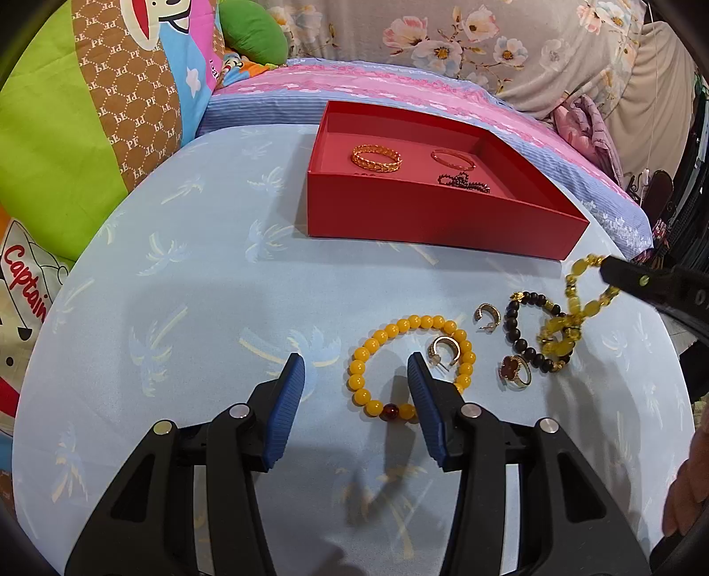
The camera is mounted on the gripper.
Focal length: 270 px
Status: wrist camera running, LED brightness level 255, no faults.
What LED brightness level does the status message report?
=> The LED brightness level is 255.
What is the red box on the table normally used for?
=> A box like this is normally used to hold and store things.
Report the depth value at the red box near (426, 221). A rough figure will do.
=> 0.17 meters
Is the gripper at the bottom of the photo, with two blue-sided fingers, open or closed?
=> It is open
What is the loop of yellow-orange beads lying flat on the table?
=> A beaded bracelet
